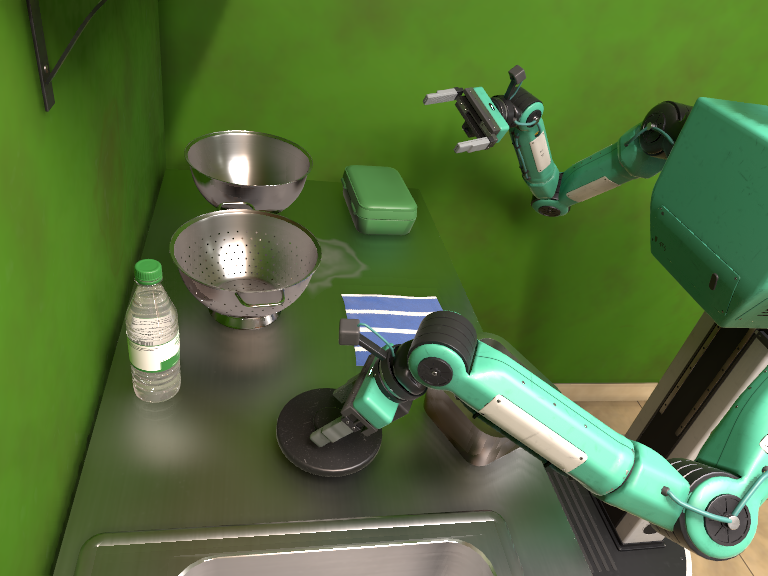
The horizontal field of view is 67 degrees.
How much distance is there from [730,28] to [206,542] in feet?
5.38

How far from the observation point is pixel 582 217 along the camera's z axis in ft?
5.74

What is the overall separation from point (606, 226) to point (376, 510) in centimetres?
134.4

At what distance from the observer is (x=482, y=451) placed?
789 millimetres

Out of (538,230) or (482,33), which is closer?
(482,33)

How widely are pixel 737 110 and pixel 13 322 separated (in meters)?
1.08

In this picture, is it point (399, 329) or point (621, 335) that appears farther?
point (621, 335)

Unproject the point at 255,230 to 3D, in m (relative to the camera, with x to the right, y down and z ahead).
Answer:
(-0.232, -0.104, 1.044)

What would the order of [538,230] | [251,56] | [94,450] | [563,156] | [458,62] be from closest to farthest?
[94,450]
[251,56]
[458,62]
[563,156]
[538,230]

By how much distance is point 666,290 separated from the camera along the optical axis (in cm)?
200.6

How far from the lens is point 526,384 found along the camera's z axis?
0.65m

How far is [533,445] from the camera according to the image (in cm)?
66.0

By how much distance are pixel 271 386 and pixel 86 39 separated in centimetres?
51.8

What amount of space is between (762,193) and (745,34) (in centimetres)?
86.1

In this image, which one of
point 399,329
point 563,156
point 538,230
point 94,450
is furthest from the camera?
point 538,230

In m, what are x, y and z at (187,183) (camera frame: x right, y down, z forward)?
(-0.447, -0.238, 1.316)

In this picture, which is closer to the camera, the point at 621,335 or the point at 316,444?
the point at 316,444

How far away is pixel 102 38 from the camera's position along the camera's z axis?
0.77 meters

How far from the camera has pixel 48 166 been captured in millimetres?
581

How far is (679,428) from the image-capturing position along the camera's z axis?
4.270ft

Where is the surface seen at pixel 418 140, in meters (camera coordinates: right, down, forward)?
(0.090, -0.384, 1.505)

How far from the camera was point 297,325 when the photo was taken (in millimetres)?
995

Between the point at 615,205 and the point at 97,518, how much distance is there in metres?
1.57
